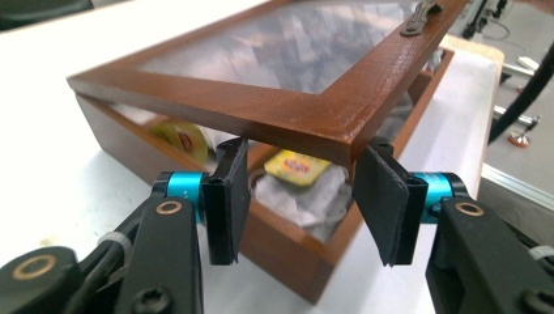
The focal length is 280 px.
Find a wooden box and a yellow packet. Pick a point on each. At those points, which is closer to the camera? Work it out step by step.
Wooden box: pixel (322, 123), depth ≈ 9.4 cm
Yellow packet: pixel (298, 168), depth ≈ 15.1 cm
Depths: 9.4 < 15.1
Closer: wooden box
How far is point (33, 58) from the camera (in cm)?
31.2
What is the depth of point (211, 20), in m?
0.42
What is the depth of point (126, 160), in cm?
19.7
